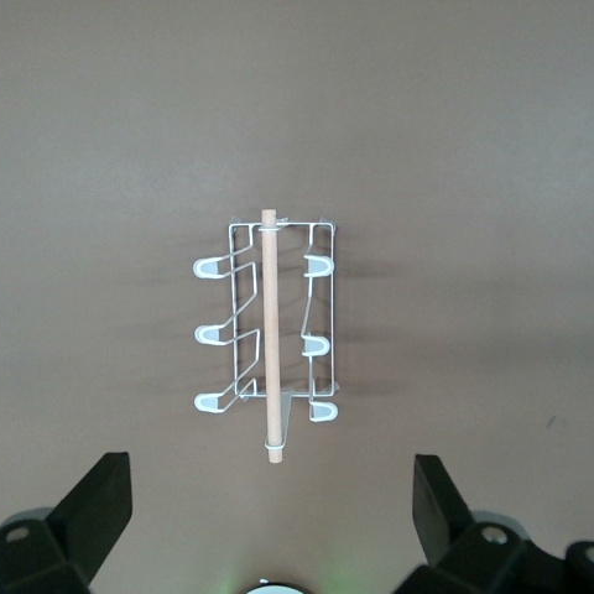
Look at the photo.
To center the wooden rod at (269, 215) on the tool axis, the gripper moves 2.0 cm left and 11.6 cm up.
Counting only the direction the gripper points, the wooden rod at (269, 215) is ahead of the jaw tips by 28.3 cm.
